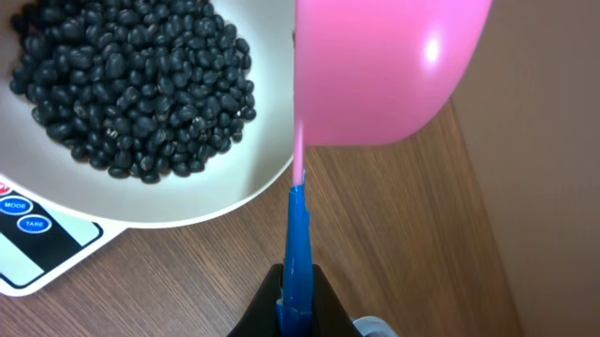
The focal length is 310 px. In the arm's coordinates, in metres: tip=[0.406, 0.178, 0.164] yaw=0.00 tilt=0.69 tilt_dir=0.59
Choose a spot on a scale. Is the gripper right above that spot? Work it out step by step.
Scale: at (49, 239)
Going straight down, the gripper lands at: (173, 199)
Error right in the image ≈ -0.075 m
Error up in the image ≈ -0.015 m
Image right, in the arm's axes = (cos(yaw), sin(yaw)) = (cos(0.00), sin(0.00)) = (1.000, 0.000)
Image up, in the arm's axes = (-sin(yaw), cos(yaw)) = (0.000, 1.000)
Move = error right * image right + error up * image up = -0.075 * (1.000, 0.000) + (-0.015) * (0.000, 1.000) = (-0.075, -0.015) m
New position = tip + move = (0.406, 0.178) + (-0.075, -0.015) = (0.331, 0.163) m
Length of the move = sqrt((-0.075)^2 + (-0.015)^2) = 0.076 m
Lined up (within 0.02 m)? 0.076 >= 0.02, so no
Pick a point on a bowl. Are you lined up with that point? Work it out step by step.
Bowl: at (71, 187)
Going straight down, the gripper lands at: (173, 199)
Error right in the image ≈ -0.060 m
Error up in the image ≈ 0.022 m
Image right, in the arm's axes = (cos(yaw), sin(yaw)) = (cos(0.00), sin(0.00)) = (1.000, 0.000)
Image up, in the arm's axes = (-sin(yaw), cos(yaw)) = (0.000, 1.000)
Move = error right * image right + error up * image up = -0.060 * (1.000, 0.000) + 0.022 * (0.000, 1.000) = (-0.060, 0.022) m
New position = tip + move = (0.406, 0.178) + (-0.060, 0.022) = (0.346, 0.200) m
Length of the move = sqrt((-0.060)^2 + 0.022^2) = 0.064 m
Lined up (within 0.02 m)? 0.064 >= 0.02, so no
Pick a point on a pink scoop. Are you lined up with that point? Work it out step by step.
Pink scoop: at (384, 50)
Going straight down, the gripper lands at: (173, 199)
Error right in the image ≈ 0.012 m
Error up in the image ≈ 0.066 m
Image right, in the arm's axes = (cos(yaw), sin(yaw)) = (cos(0.00), sin(0.00)) = (1.000, 0.000)
Image up, in the arm's axes = (-sin(yaw), cos(yaw)) = (0.000, 1.000)
Move = error right * image right + error up * image up = 0.012 * (1.000, 0.000) + 0.066 * (0.000, 1.000) = (0.012, 0.066) m
New position = tip + move = (0.406, 0.178) + (0.012, 0.066) = (0.418, 0.244) m
Length of the move = sqrt(0.012^2 + 0.066^2) = 0.067 m
Lined up (within 0.02 m)? 0.067 >= 0.02, so no
